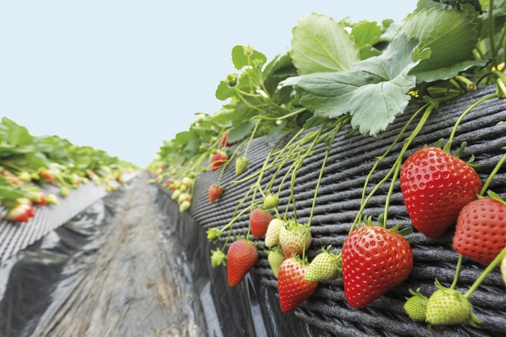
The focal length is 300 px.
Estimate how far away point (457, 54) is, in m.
0.206
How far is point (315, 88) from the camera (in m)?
0.214
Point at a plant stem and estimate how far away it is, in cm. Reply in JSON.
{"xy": [467, 111], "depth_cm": 16.4}
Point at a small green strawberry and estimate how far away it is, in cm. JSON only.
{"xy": [449, 308], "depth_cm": 11.7}
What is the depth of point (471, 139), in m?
0.172
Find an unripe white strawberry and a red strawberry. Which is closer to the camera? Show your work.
Unripe white strawberry: at (294, 238), depth ~ 21.1 cm
Red strawberry: at (437, 189), depth ~ 14.0 cm
Compare the depths: 14.0 < 21.1
Closer: red strawberry
